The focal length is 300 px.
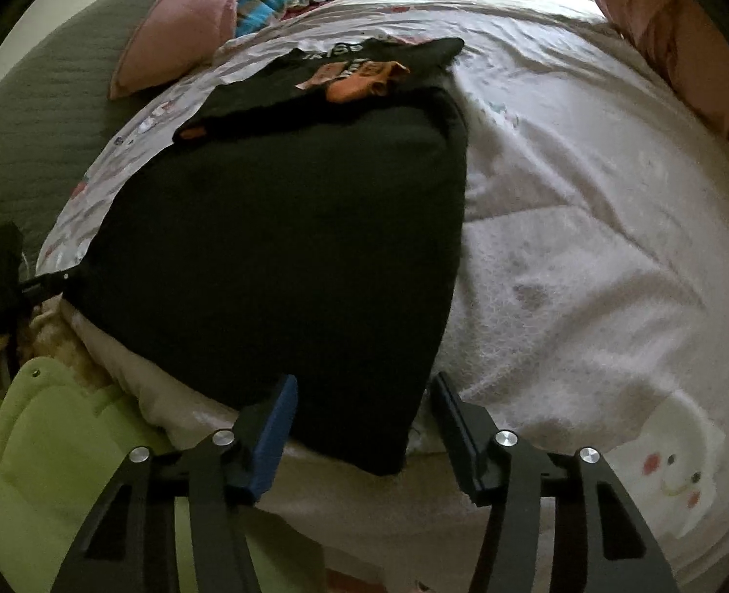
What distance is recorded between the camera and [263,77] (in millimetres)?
359

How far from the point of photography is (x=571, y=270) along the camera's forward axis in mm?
116

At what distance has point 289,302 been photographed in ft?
0.477

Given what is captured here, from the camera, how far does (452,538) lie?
0.288ft

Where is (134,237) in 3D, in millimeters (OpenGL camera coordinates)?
(-226, 60, -227)

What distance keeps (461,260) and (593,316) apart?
6.9 centimetres

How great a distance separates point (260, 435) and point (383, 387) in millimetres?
54

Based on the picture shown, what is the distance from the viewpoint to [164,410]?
0.484 feet

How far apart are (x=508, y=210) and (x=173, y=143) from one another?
42.7 cm

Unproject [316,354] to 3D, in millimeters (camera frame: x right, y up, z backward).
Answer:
(-21, -25, -130)

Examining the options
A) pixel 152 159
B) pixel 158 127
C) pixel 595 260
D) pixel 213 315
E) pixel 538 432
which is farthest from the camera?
pixel 158 127

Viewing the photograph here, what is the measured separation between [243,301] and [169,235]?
4.78 inches

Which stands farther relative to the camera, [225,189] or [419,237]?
[225,189]

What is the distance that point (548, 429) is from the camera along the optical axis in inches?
3.63

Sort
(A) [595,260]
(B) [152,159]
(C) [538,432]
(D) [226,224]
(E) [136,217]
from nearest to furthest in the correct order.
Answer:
(C) [538,432]
(A) [595,260]
(D) [226,224]
(E) [136,217]
(B) [152,159]

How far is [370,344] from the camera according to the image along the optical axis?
0.410ft

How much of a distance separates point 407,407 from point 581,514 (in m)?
0.076

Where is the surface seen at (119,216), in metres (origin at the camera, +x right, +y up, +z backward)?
(-0.293, 0.098, -0.261)

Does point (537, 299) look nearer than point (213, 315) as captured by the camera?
Yes

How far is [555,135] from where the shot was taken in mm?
159

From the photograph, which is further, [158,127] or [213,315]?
[158,127]

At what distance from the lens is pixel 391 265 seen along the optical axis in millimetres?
139

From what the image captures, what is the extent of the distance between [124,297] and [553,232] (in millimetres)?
306
